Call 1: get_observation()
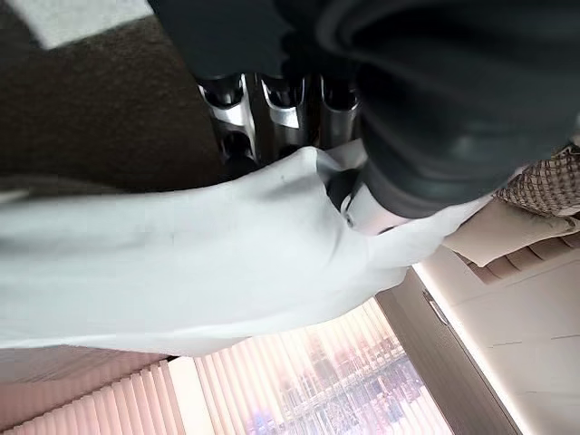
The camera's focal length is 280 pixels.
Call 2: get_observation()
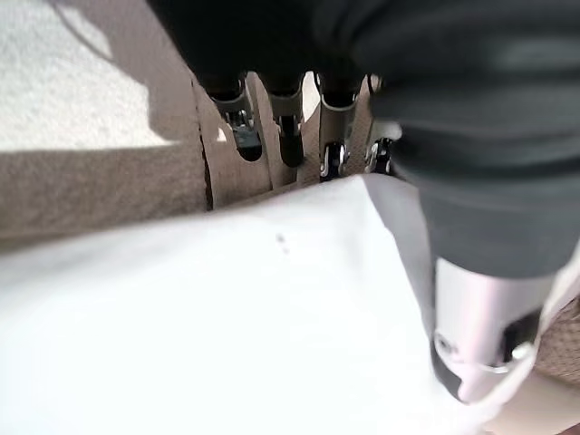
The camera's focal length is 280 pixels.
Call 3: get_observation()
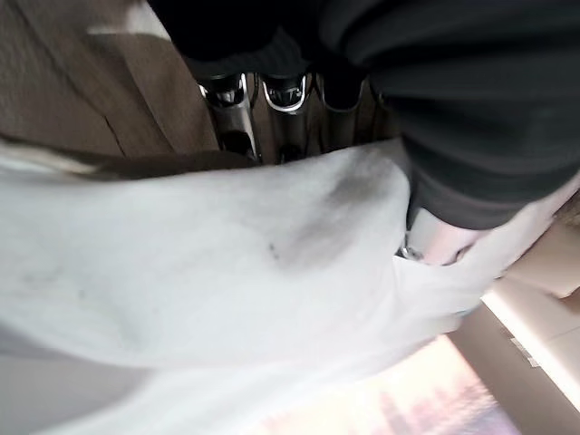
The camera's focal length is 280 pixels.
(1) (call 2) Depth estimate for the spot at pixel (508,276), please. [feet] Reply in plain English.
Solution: From the lens, the spot at pixel (508,276) is about 0.5 feet away.
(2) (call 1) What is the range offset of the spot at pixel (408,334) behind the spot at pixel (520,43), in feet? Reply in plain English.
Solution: The depth offset of the spot at pixel (408,334) relative to the spot at pixel (520,43) is 5.7 feet.
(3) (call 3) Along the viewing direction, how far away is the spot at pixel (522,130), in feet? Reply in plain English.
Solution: The z-distance from the camera to the spot at pixel (522,130) is 0.4 feet.
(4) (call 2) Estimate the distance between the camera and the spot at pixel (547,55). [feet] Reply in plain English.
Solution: Along the camera's viewing axis, the spot at pixel (547,55) is 0.3 feet out.
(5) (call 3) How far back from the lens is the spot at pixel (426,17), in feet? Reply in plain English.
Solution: The distance between the camera and the spot at pixel (426,17) comes out to 0.3 feet.
